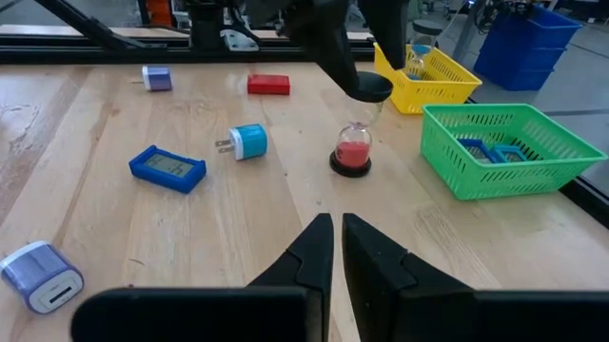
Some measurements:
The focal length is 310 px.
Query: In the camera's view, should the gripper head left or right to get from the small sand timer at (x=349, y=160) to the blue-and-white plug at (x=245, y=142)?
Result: left
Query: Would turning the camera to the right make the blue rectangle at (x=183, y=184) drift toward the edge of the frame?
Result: yes
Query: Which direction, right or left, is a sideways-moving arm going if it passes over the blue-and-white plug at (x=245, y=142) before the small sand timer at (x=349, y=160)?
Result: right
